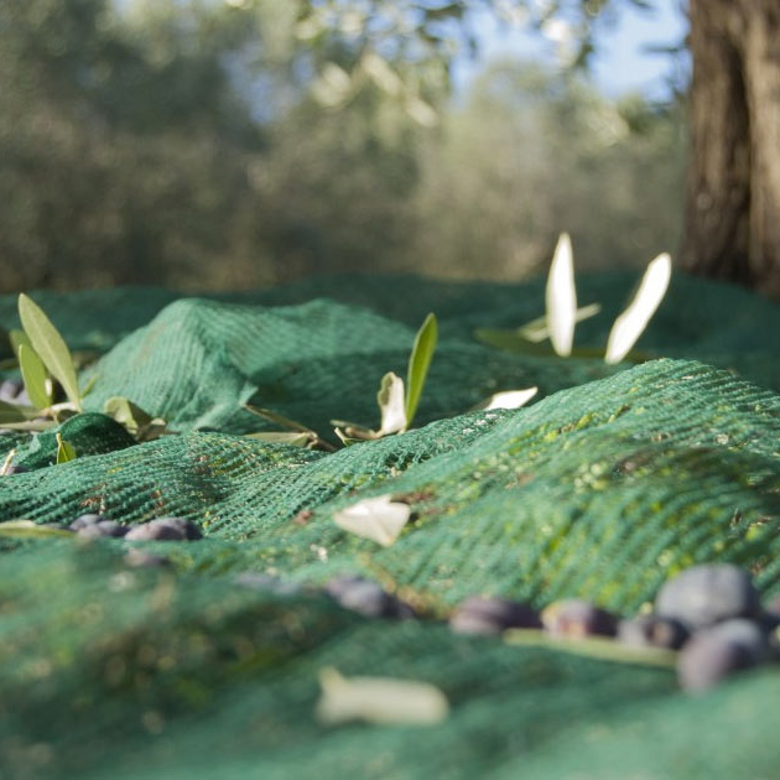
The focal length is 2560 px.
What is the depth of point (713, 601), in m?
0.537
